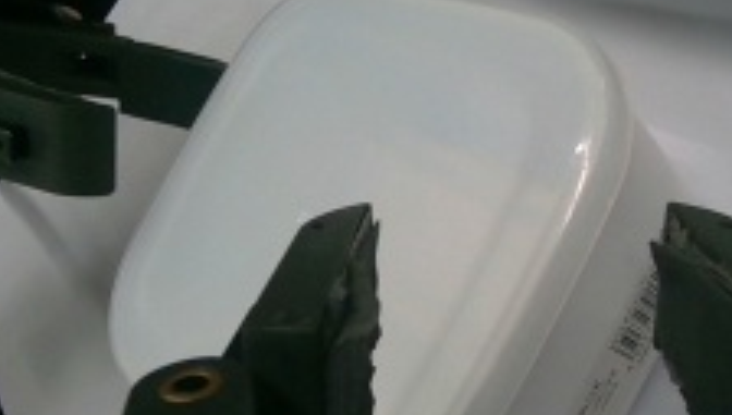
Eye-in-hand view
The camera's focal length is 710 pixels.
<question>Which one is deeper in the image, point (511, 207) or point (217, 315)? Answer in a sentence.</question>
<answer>Measured from the camera, the farther of point (217, 315) and point (511, 207) is point (217, 315).</answer>
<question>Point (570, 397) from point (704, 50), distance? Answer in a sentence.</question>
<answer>A straight line from point (570, 397) to point (704, 50) would be 0.102 meters long.</answer>
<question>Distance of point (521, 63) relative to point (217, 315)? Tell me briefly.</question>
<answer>Straight-line distance, point (217, 315) to point (521, 63): 0.089 meters.</answer>
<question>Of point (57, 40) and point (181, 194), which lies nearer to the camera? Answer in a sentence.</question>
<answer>Checking point (57, 40) against point (181, 194), the one with less depth is point (181, 194).</answer>
